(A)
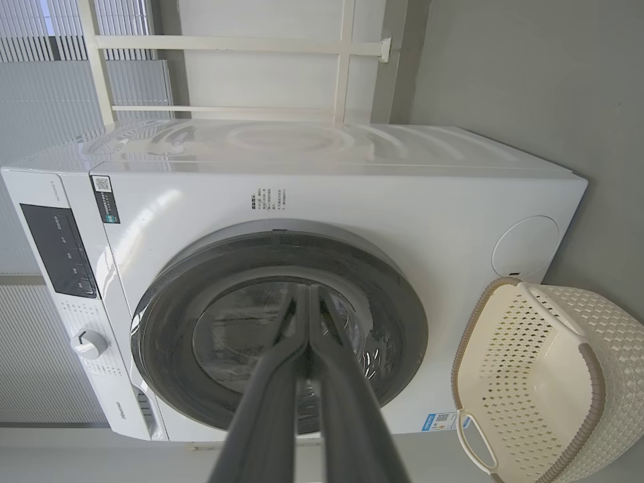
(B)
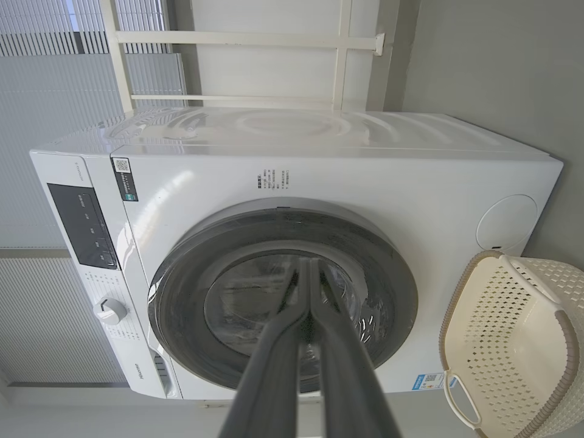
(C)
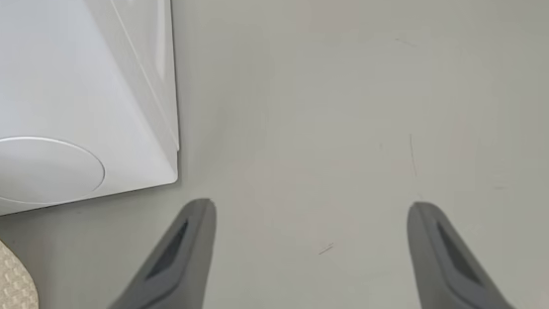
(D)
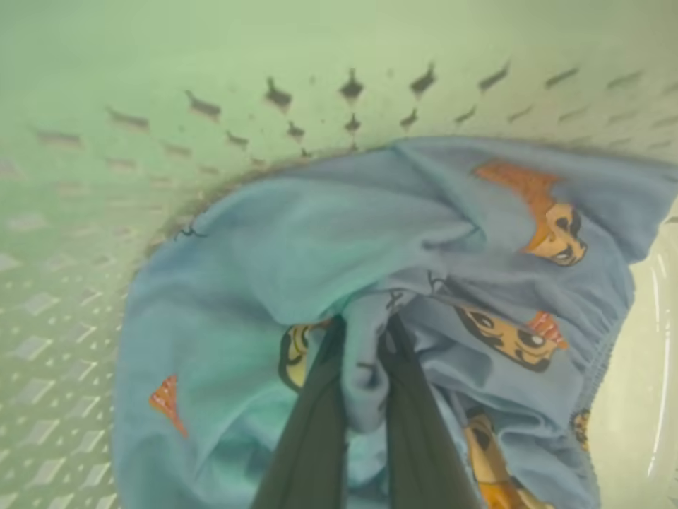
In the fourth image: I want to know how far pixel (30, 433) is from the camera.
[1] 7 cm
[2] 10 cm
[2]

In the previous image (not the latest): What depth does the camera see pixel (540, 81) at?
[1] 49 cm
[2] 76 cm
[1]

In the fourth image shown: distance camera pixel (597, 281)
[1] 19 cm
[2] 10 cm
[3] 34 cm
[2]

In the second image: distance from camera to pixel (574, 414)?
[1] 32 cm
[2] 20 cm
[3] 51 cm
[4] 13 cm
[1]

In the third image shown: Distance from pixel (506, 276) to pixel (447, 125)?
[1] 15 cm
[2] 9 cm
[1]

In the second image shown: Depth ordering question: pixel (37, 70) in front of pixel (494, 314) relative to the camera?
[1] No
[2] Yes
[1]

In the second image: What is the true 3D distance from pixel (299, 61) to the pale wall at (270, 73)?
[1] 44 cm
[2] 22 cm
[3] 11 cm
[3]

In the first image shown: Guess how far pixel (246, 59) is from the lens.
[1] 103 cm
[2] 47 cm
[1]

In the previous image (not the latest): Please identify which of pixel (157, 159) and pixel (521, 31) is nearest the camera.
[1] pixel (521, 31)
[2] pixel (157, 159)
[2]

